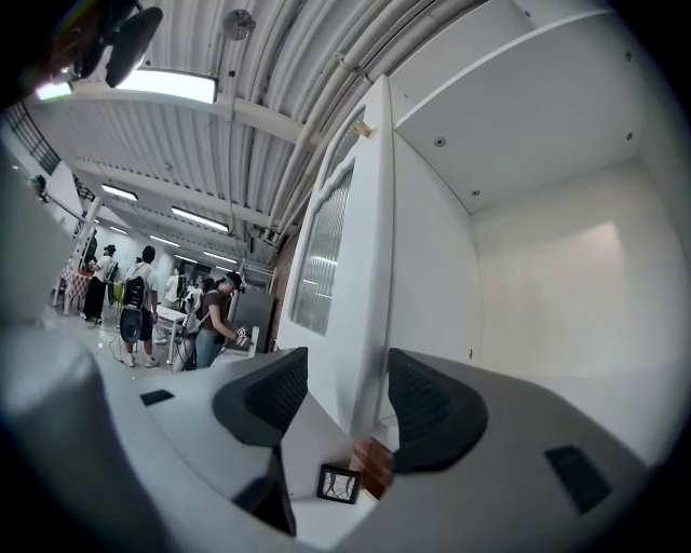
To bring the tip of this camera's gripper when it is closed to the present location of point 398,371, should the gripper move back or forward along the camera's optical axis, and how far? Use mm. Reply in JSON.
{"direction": "back", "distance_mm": 25}

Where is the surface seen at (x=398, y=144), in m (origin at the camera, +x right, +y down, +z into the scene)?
(0.064, -0.159, 0.164)

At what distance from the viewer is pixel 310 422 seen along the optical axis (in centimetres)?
30.3

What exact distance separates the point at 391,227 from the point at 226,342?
198.7 centimetres

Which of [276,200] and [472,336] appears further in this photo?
[276,200]

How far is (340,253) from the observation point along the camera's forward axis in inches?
5.95

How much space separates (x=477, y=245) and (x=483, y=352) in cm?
18.9

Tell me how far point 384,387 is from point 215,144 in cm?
260.5

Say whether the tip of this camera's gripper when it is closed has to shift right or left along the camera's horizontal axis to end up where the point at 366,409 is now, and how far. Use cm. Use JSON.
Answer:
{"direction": "right", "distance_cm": 2.0}

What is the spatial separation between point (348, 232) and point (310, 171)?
1.509 m

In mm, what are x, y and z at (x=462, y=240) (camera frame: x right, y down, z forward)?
(181, -52, 220)

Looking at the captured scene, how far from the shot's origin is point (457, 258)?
0.194 meters

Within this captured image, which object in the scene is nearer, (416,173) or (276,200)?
(416,173)

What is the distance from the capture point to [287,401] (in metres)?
0.068

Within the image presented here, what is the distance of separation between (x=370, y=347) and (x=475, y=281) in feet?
0.774

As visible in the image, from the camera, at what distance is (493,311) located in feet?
0.673

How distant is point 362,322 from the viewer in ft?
0.343

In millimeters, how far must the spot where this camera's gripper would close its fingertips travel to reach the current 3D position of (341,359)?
9

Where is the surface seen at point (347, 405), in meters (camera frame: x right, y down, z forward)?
(0.000, 0.085, 0.089)

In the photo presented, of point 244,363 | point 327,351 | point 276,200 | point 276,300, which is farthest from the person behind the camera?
point 276,300

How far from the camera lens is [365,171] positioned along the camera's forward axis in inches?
6.12

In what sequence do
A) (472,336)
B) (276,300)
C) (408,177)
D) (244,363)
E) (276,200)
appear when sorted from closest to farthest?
(244,363), (408,177), (472,336), (276,200), (276,300)

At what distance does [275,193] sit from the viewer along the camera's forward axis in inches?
88.78

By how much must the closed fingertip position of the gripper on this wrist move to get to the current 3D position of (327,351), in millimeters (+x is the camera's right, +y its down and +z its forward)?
(-8, 8, 13)

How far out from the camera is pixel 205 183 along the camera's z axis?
1.991 meters

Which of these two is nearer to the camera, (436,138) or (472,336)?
(436,138)

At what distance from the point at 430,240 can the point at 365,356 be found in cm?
12.9
